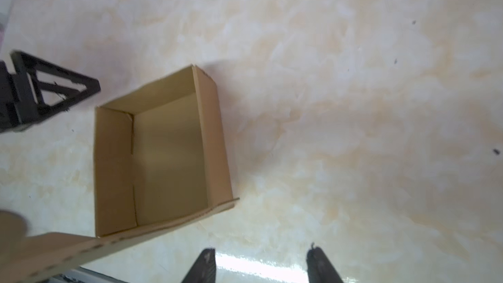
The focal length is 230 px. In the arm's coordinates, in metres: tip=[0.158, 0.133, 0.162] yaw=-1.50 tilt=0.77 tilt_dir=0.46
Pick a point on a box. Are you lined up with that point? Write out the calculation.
Box: pixel (164, 155)
Where the gripper would land, going straight down: (312, 218)
Error right in the image ≈ -0.195 m
Error up in the image ≈ 0.068 m
Image right, in the arm's axes = (cos(yaw), sin(yaw)) = (cos(-1.50), sin(-1.50)) = (0.071, -0.997)
Image up, in the arm's axes = (-sin(yaw), cos(yaw)) = (0.997, 0.071)
Move = error right × image right + error up × image up = -0.195 × (0.071, -0.997) + 0.068 × (0.997, 0.071) = (0.054, 0.199) m
Target = tip + move = (0.158, 0.133) + (0.054, 0.199) = (0.212, 0.332) m
Distance to move = √(0.054² + 0.199²) = 0.206 m
Lined up (within 0.02 m)? 0.206 ≥ 0.02, so no
